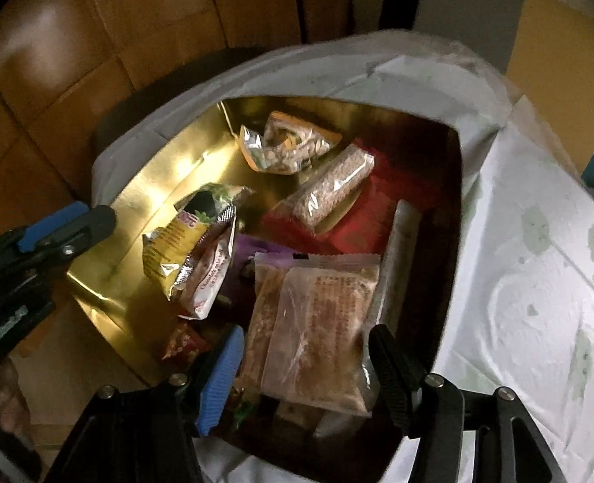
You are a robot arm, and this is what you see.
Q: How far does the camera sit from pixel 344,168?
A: 7.1 inches
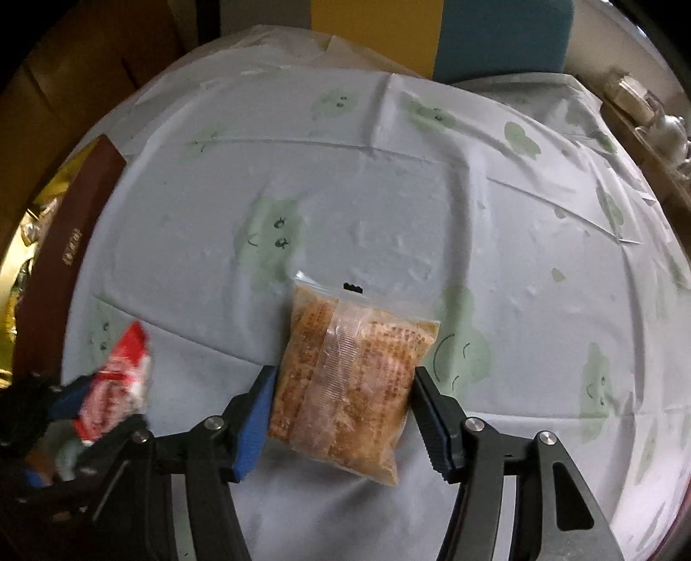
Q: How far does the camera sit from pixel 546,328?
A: 4.9 inches
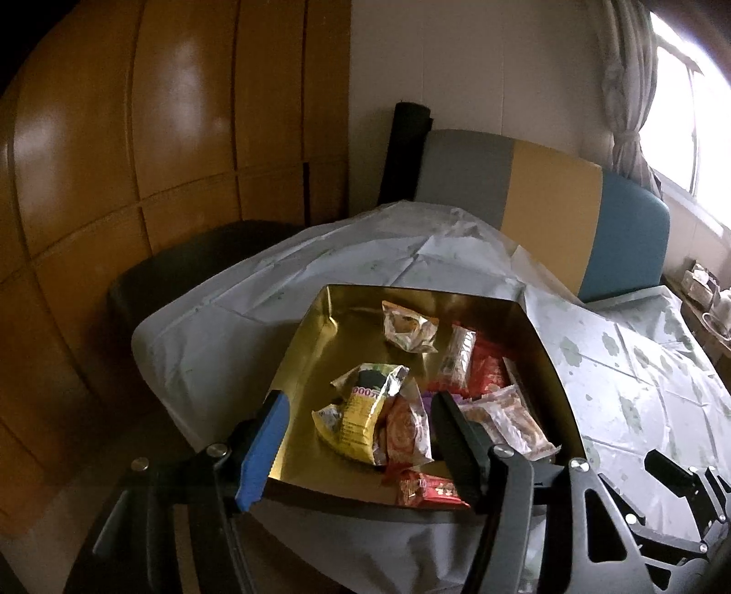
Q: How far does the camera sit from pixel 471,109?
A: 36.9 inches
